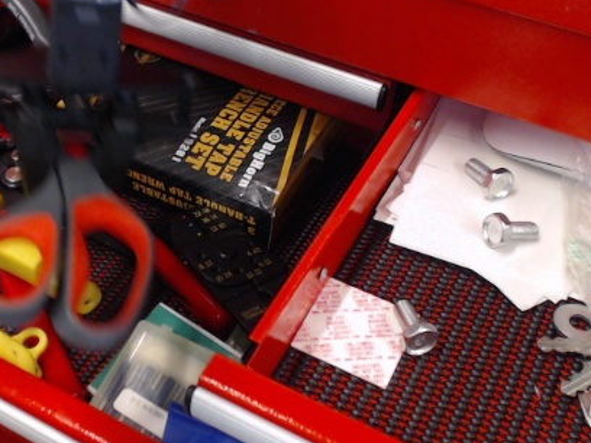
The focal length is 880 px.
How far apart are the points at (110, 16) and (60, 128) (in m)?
0.059
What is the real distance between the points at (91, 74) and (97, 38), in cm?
1.6
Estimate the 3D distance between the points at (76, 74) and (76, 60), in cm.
0.7
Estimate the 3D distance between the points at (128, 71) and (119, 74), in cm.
0.5
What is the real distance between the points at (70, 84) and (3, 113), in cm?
3.4
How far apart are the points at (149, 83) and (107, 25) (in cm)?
3.6
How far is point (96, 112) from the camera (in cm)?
37.8
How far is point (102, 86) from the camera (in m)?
0.358
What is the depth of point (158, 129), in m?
0.381
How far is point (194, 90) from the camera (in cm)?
37.0
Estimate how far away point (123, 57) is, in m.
0.383
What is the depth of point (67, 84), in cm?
35.6
